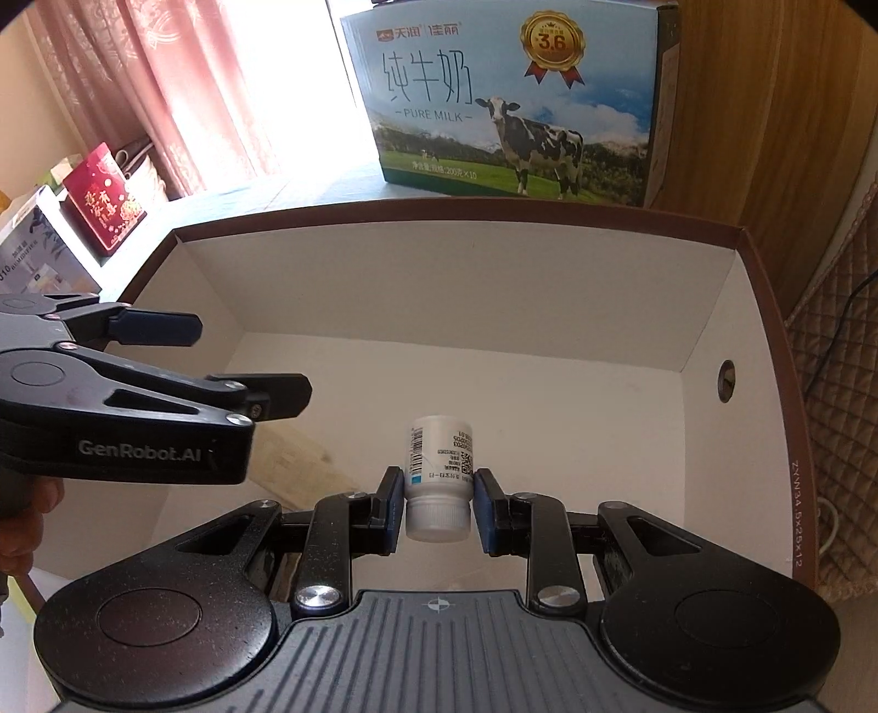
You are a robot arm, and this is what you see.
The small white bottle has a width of 2.2 cm.
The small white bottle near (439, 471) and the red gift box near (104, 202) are 70.9 cm apart.
